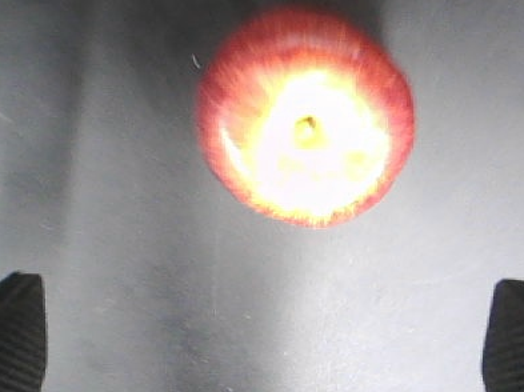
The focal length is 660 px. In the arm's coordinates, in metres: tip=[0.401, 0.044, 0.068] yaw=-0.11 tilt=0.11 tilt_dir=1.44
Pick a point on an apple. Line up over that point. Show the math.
Apple: pixel (307, 114)
Going straight down, the gripper lands at: (274, 175)
Error right in the image ≈ 0.010 m
Error up in the image ≈ 0.021 m
Image right, in the arm's axes = (cos(yaw), sin(yaw)) = (cos(-0.11), sin(-0.11)) = (0.994, -0.110)
Image up, in the arm's axes = (-sin(yaw), cos(yaw)) = (0.110, 0.994)
Move = error right × image right + error up × image up = 0.010 × (0.994, -0.110) + 0.021 × (0.110, 0.994) = (0.012, 0.020) m
Target = tip + move = (0.401, 0.044) + (0.012, 0.020) = (0.413, 0.064) m
Length of the move = √(0.012² + 0.020²) = 0.023 m
Lined up before moving (within 0.02 m)? 0.023 ≥ 0.02, so no
